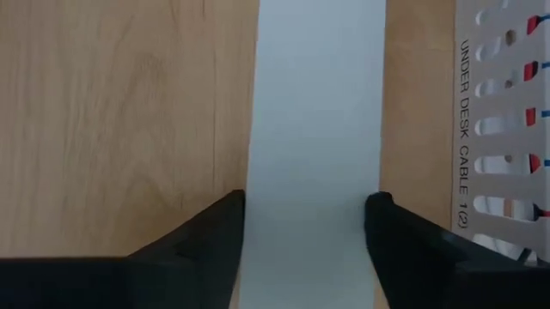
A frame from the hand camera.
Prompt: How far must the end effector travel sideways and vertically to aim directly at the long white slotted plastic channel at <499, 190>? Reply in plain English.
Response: Aligning the claw with the long white slotted plastic channel at <499, 190> in the gripper's frame takes 68 mm right and 10 mm up.

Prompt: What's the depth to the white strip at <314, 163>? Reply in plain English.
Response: The white strip at <314, 163> is at a depth of 103 mm.

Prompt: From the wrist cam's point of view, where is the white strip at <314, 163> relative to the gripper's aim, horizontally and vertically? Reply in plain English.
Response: You point straight at the white strip at <314, 163> after moving 3 mm right and 17 mm up.

